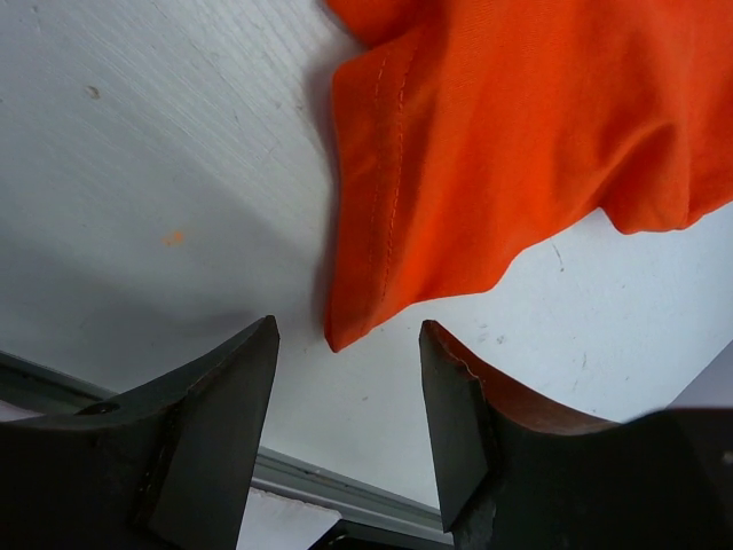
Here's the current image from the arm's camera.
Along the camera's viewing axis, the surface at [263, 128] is 0.12 m out.
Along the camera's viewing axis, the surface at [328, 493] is 0.23 m out.
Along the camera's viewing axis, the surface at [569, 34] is 0.15 m out.
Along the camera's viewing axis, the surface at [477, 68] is 0.11 m out.
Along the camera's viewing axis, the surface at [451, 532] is 0.10 m out.
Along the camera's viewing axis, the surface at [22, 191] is 0.10 m out.
